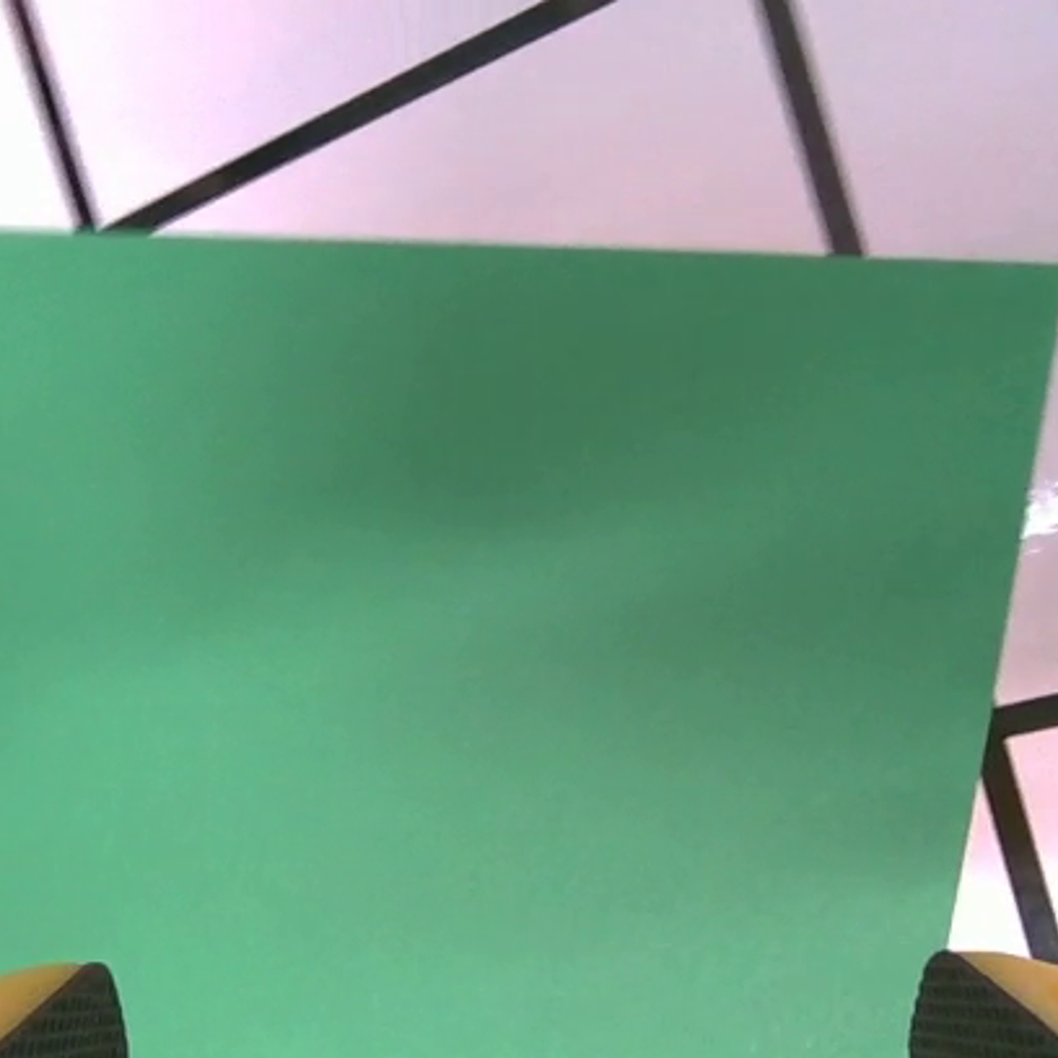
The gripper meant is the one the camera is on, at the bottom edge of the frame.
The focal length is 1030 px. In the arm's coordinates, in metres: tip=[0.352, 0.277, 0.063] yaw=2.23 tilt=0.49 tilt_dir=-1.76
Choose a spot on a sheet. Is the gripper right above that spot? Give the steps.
Sheet: pixel (444, 623)
Spot straight below the gripper: (635, 847)
Offset right in the image ≈ -0.027 m
Offset up in the image ≈ 0.031 m
Image right, in the arm's axes = (cos(yaw), sin(yaw)) = (cos(2.23), sin(2.23)) = (-0.612, 0.790)
Image up, in the arm's axes = (-sin(yaw), cos(yaw)) = (-0.790, -0.612)
Move = offset right * image right + offset up * image up = -0.027 * (-0.612, 0.790) + 0.031 * (-0.790, -0.612) = (-0.008, -0.040) m
Target = tip + move = (0.352, 0.277) + (-0.008, -0.040) = (0.344, 0.237) m
Distance to move = sqrt((-0.008)^2 + (-0.040)^2) = 0.041 m
Lined up (within 0.02 m)? 0.041 >= 0.02, so no
